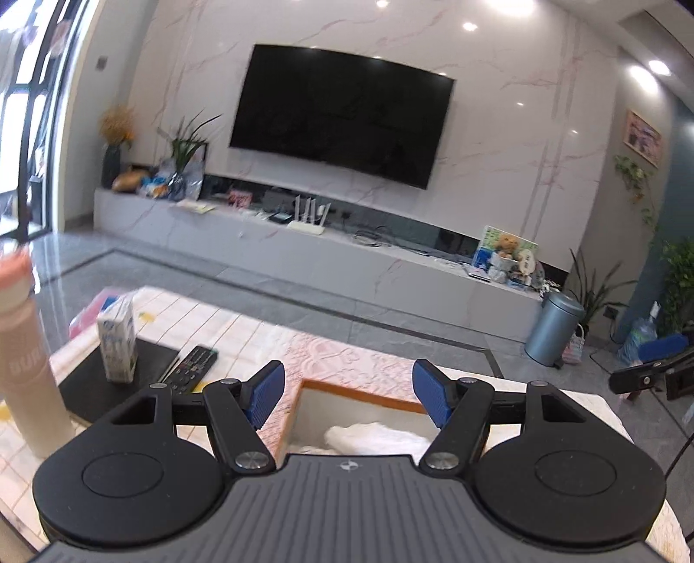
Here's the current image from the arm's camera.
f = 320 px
Which is nearer to the camera, would you say: the point at (198, 188) or the point at (173, 271)?
the point at (173, 271)
What distance separates the point at (324, 270) from the camera?
1.76 metres
Find the distance between the point at (596, 148) and the camera.
1.51 metres
does the point at (387, 144) exceed 2 metres in distance from the camera
no
From this vantage point, how far off is the point at (130, 202)?
1.73 metres
Can you tell how far the point at (538, 248) is from the camera?
1.82 metres
